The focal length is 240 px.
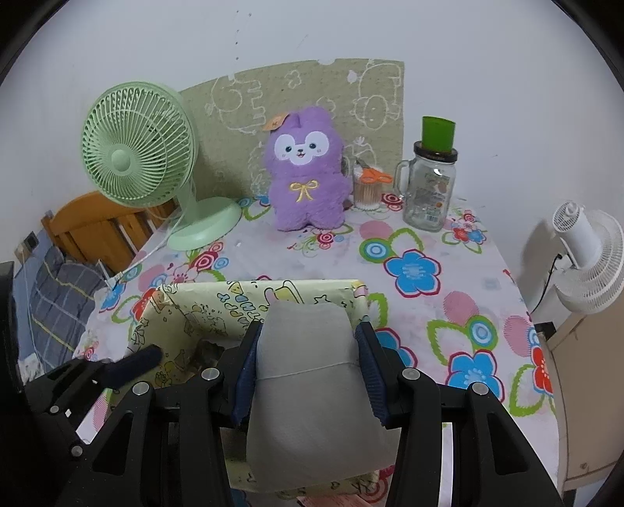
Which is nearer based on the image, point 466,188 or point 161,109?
point 161,109

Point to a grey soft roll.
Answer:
(312, 389)

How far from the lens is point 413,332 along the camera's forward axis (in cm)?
24.9

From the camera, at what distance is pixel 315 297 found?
7.67 inches

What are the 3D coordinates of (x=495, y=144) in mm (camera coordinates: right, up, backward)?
(396, 264, -348)

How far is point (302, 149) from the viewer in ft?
1.162

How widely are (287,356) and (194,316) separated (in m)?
0.167

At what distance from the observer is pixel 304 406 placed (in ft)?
0.272

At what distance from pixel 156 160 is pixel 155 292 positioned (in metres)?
0.189

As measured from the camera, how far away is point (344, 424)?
80 millimetres

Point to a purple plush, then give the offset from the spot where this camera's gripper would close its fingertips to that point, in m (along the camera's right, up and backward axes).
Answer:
[305,171], offset (-0.008, 0.187, -0.227)

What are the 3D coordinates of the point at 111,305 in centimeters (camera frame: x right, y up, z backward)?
(-36.4, -7.1, -32.4)

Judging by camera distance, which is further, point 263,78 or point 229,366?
point 263,78

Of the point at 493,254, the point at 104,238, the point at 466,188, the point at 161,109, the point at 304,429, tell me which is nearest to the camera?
the point at 304,429

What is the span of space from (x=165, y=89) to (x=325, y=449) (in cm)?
37.8

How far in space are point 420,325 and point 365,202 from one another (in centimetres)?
25.6

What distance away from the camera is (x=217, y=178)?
503 mm

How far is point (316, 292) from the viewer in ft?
0.629

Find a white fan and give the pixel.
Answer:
(584, 253)

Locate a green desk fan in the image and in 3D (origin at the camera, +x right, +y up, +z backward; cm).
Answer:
[137,156], at (-23.7, 15.1, -23.9)

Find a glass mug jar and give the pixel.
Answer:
(427, 191)

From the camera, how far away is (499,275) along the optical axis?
11.24 inches
